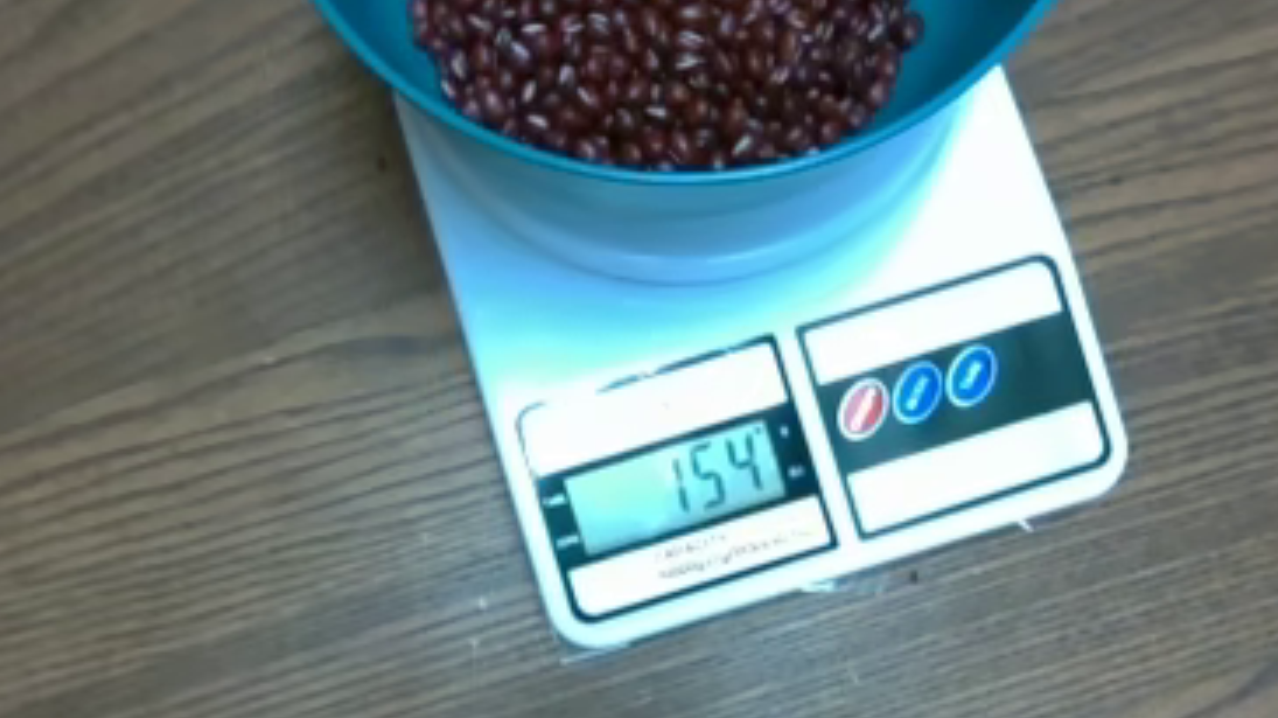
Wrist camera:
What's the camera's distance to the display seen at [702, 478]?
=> Approx. 0.284 metres.
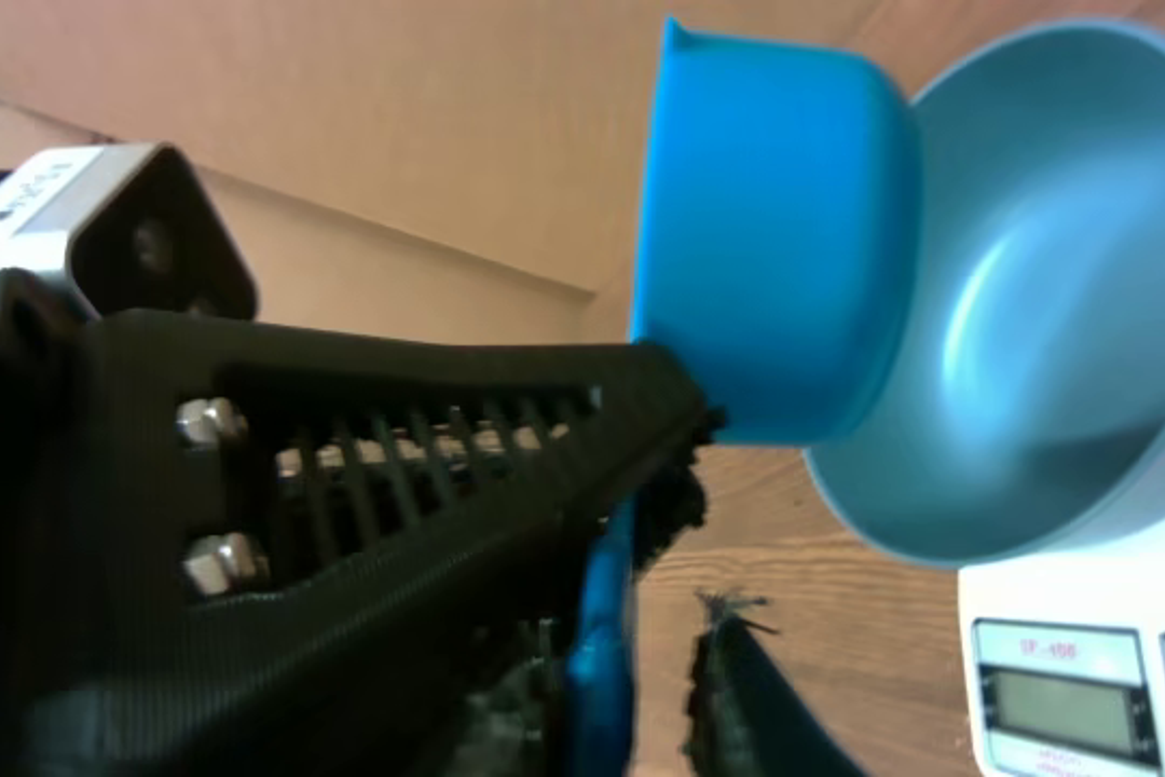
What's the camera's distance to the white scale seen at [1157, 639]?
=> Approx. 0.216 metres.
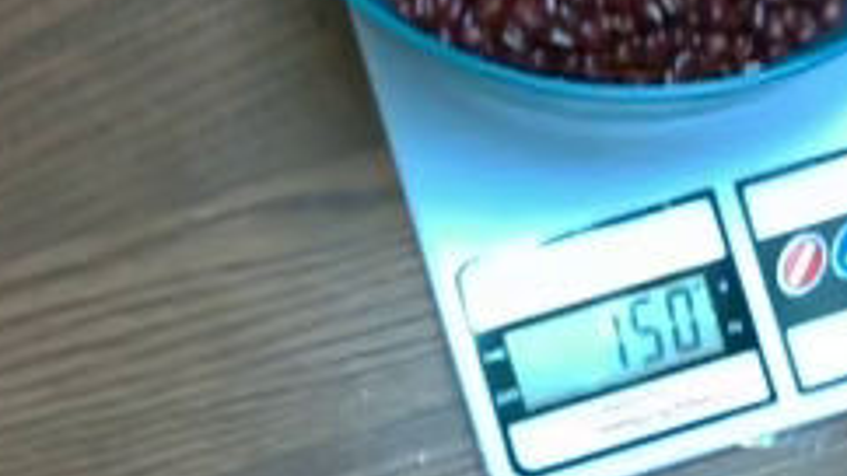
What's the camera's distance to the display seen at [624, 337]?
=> Approx. 0.284 metres.
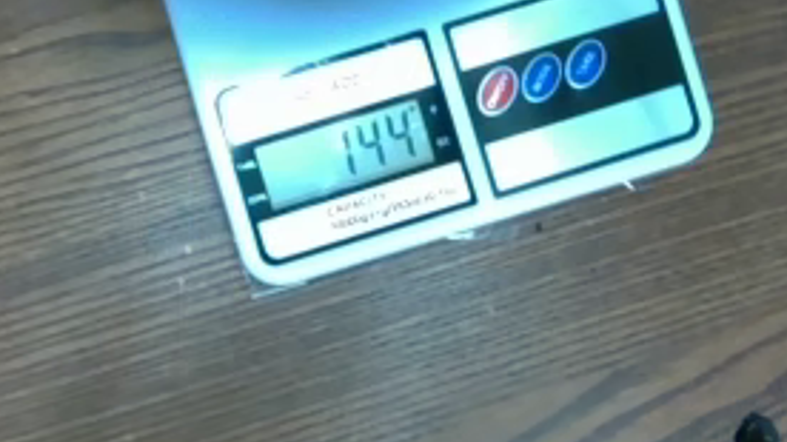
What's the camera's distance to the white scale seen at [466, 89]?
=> Approx. 0.284 metres.
